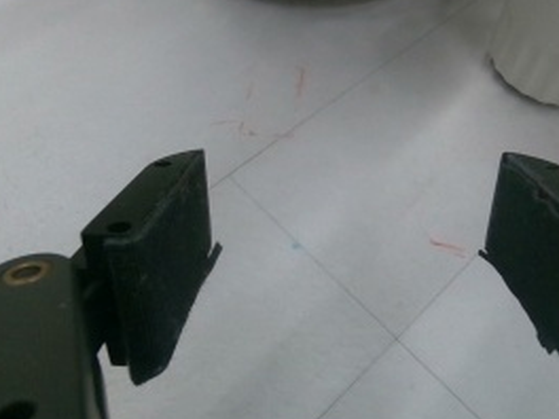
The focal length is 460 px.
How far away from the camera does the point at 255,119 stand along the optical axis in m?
0.206

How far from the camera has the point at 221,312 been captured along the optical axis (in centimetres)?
16.2

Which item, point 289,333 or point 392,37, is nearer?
point 289,333

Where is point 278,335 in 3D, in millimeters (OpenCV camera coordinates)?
(0, 43, 157)

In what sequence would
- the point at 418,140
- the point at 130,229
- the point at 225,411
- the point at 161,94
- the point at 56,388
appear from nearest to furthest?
the point at 56,388 < the point at 130,229 < the point at 225,411 < the point at 418,140 < the point at 161,94

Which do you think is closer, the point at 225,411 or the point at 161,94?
the point at 225,411

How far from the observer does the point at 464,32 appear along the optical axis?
0.745 feet

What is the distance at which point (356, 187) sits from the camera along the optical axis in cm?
18.6

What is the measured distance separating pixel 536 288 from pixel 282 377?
0.288 ft

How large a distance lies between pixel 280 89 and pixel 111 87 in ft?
0.254

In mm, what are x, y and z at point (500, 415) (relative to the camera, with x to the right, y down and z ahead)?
(71, 66, 138)

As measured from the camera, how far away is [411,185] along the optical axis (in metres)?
0.185

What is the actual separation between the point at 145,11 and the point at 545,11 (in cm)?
18.9

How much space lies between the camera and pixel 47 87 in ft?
0.727

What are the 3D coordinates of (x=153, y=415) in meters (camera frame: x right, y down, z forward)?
(-0.039, 0.065, 0.146)

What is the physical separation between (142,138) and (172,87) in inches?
1.22

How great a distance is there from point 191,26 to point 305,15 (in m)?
0.058

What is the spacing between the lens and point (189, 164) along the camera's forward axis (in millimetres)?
107

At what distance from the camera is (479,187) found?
0.182 metres

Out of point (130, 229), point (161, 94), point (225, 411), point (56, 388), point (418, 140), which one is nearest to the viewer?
point (56, 388)

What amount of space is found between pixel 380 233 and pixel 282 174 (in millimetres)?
47

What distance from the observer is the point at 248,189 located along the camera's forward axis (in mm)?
188

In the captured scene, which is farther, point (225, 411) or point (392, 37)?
point (392, 37)
